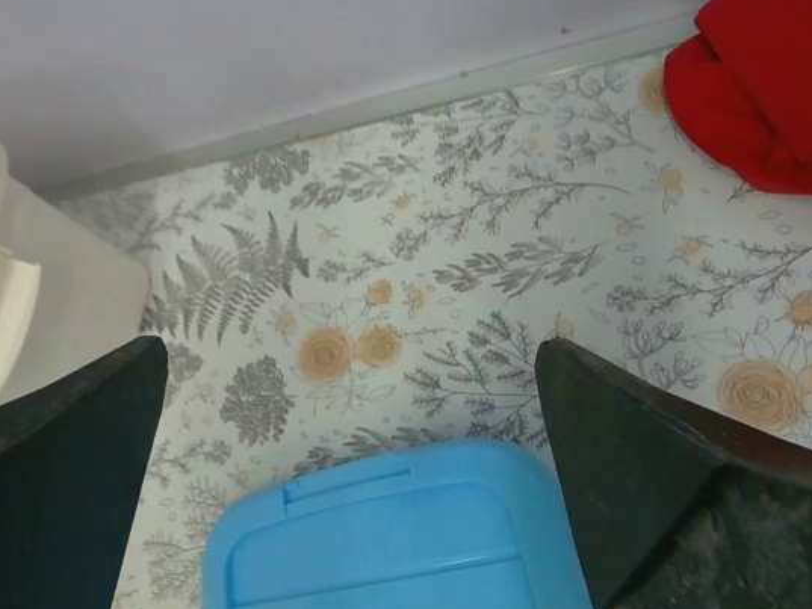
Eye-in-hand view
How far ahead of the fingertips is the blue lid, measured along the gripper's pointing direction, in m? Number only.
0.036
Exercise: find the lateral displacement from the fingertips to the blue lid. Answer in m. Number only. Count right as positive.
+0.032
